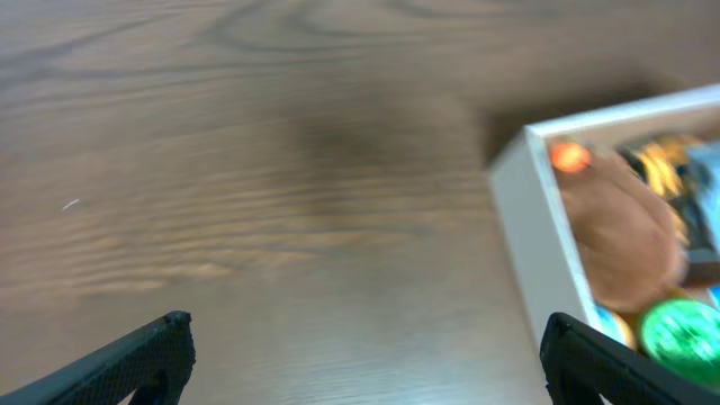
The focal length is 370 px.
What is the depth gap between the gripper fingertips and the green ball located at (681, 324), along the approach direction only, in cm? 11.1 cm
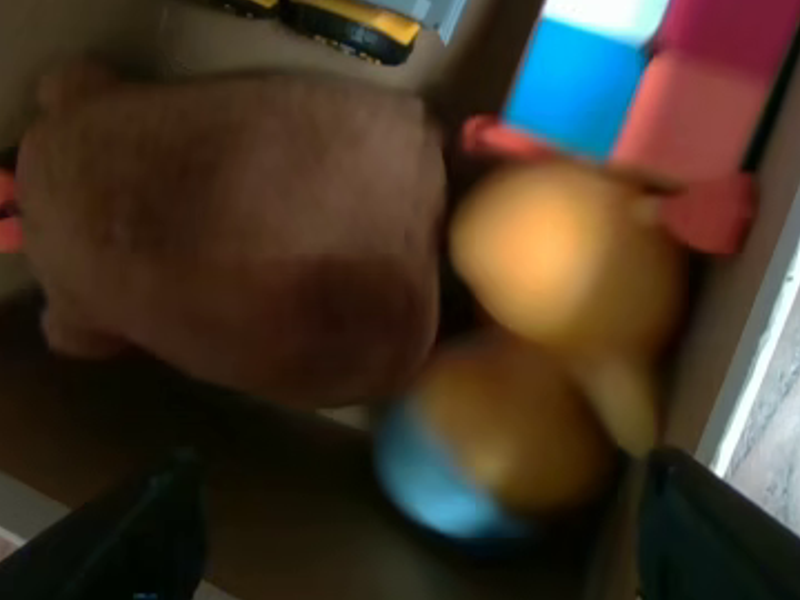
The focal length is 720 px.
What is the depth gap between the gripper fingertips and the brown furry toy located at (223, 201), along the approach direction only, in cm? 5.9 cm
